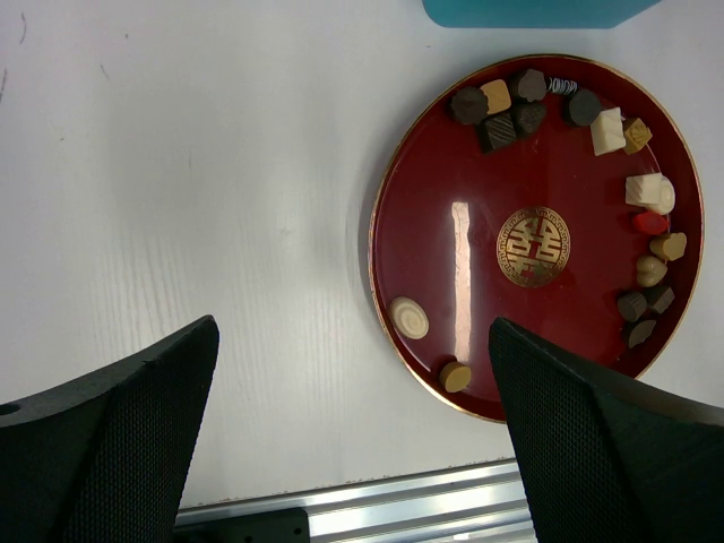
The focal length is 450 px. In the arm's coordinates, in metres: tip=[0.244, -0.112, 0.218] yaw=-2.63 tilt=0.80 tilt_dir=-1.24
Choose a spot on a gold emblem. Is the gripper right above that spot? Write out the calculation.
Gold emblem: pixel (534, 238)
Going straight down, the gripper lands at: (307, 273)
Gap right in the image ~ 0.193 m
Gap up in the image ~ 0.028 m
Image right, in the arm's axes = (cos(yaw), sin(yaw)) = (cos(-2.63), sin(-2.63)) = (-0.872, -0.490)
Image up, in the arm's axes = (-sin(yaw), cos(yaw)) = (0.490, -0.872)
Move = gap right * image right + gap up * image up = 0.193 * (-0.872, -0.490) + 0.028 * (0.490, -0.872) = (-0.155, -0.119) m
New position = tip + move = (0.244, -0.112) + (-0.155, -0.119) = (0.089, -0.231) m
Distance to move = sqrt((-0.155)**2 + (-0.119)**2) = 0.195 m
Lined up (within 0.02 m)? 0.195 >= 0.02, so no
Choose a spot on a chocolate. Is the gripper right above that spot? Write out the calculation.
Chocolate: pixel (468, 104)
Going straight down, the gripper lands at: (307, 273)
Gap right in the image ~ 0.120 m
Gap up in the image ~ 0.129 m
Image right, in the arm's axes = (cos(yaw), sin(yaw)) = (cos(-2.63), sin(-2.63)) = (-0.872, -0.490)
Image up, in the arm's axes = (-sin(yaw), cos(yaw)) = (0.490, -0.872)
Move = gap right * image right + gap up * image up = 0.120 * (-0.872, -0.490) + 0.129 * (0.490, -0.872) = (-0.041, -0.171) m
New position = tip + move = (0.244, -0.112) + (-0.041, -0.171) = (0.203, -0.283) m
Distance to move = sqrt((-0.041)**2 + (-0.171)**2) = 0.176 m
Lined up (within 0.02 m)? 0.176 >= 0.02, so no
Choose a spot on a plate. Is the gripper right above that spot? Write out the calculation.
Plate: pixel (450, 203)
Going straight down, the gripper lands at: (307, 273)
Gap right in the image ~ 0.116 m
Gap up in the image ~ 0.057 m
Image right, in the arm's axes = (cos(yaw), sin(yaw)) = (cos(-2.63), sin(-2.63)) = (-0.872, -0.490)
Image up, in the arm's axes = (-sin(yaw), cos(yaw)) = (0.490, -0.872)
Move = gap right * image right + gap up * image up = 0.116 * (-0.872, -0.490) + 0.057 * (0.490, -0.872) = (-0.073, -0.107) m
New position = tip + move = (0.244, -0.112) + (-0.073, -0.107) = (0.171, -0.219) m
Distance to move = sqrt((-0.073)**2 + (-0.107)**2) = 0.130 m
Lined up (within 0.02 m)? 0.130 >= 0.02, so no
